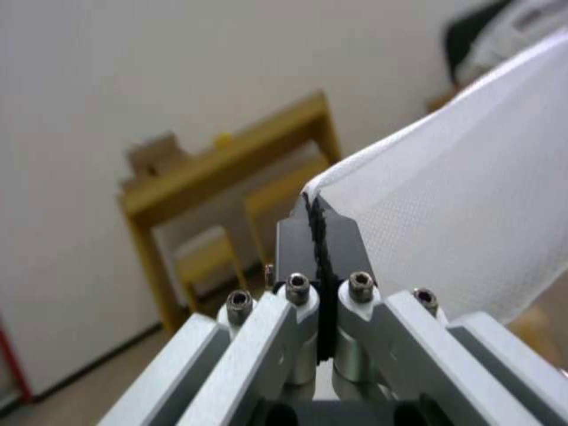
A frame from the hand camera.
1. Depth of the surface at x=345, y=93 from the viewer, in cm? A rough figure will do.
approximately 240 centimeters
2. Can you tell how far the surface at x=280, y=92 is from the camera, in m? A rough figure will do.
approximately 2.29 meters
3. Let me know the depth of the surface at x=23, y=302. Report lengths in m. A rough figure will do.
approximately 1.97 meters
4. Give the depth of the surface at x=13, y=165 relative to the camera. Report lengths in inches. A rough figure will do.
approximately 76 inches
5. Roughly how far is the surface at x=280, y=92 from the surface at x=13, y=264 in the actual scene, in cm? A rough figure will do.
approximately 210 centimeters
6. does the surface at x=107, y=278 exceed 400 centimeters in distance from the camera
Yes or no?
no
